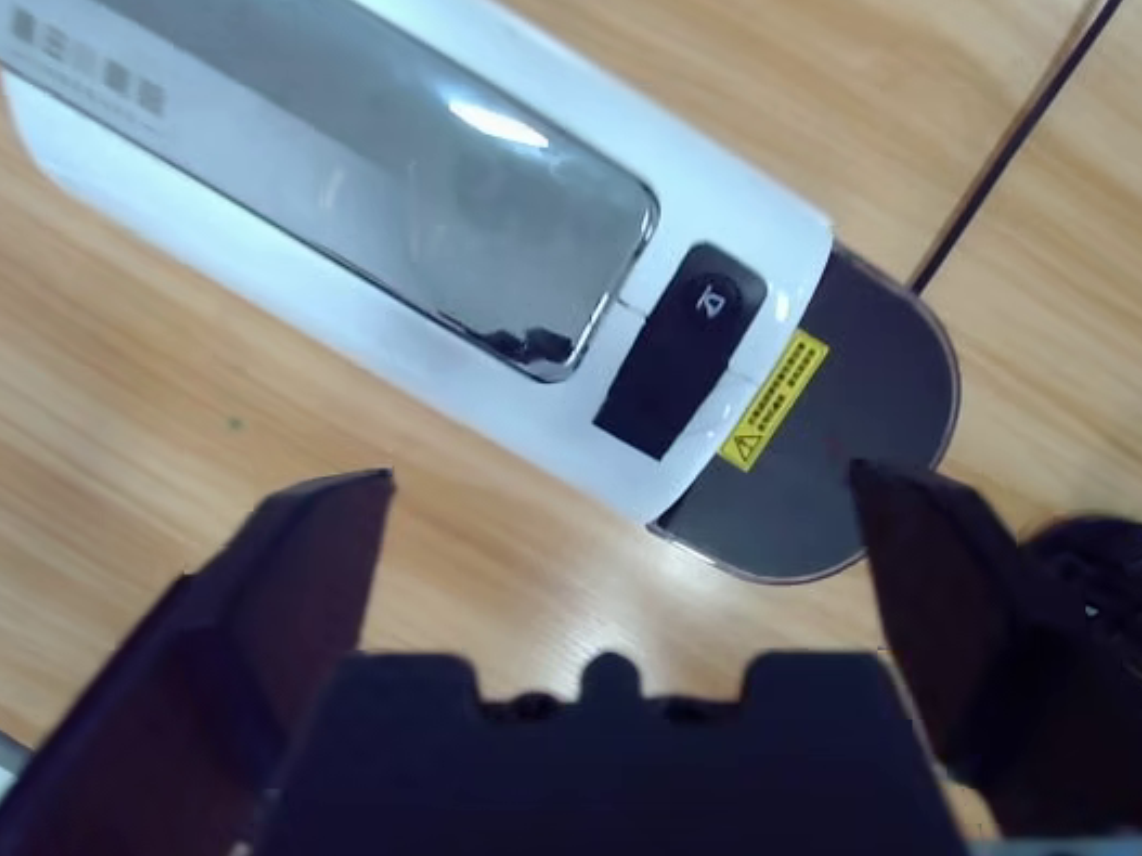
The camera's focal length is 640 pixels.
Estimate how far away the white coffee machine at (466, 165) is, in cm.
15.4
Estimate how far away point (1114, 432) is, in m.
0.367
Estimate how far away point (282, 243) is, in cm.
14.9
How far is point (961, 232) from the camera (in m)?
0.341
